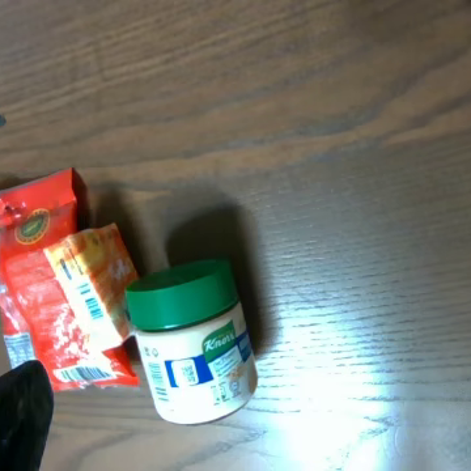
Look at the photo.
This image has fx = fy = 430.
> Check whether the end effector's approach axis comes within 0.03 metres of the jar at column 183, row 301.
no
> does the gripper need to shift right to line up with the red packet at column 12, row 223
no
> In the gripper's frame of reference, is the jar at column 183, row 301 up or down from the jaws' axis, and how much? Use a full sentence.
In the gripper frame, the vertical correction needed to align with the jar at column 183, row 301 is 0.058 metres down.
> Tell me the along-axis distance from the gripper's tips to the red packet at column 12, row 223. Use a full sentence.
In the pointing direction, the distance still to close between the jaws and the red packet at column 12, row 223 is 0.211 metres.
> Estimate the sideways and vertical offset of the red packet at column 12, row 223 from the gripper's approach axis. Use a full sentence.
To line the gripper up with the red packet at column 12, row 223 in its own frame, it should move 0.178 metres left and 0.050 metres down.
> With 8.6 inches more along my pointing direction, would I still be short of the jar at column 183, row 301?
no
